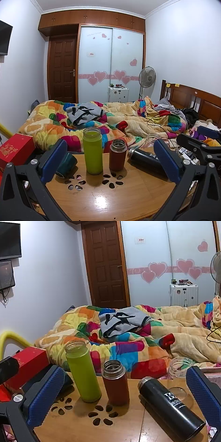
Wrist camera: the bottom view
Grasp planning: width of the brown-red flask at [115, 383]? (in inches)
roughly 2.3 in
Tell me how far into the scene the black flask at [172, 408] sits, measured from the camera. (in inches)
roughly 10.7 in
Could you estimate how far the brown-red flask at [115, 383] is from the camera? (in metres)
roughly 0.330 m
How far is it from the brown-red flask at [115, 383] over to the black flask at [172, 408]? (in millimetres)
roughly 145 mm
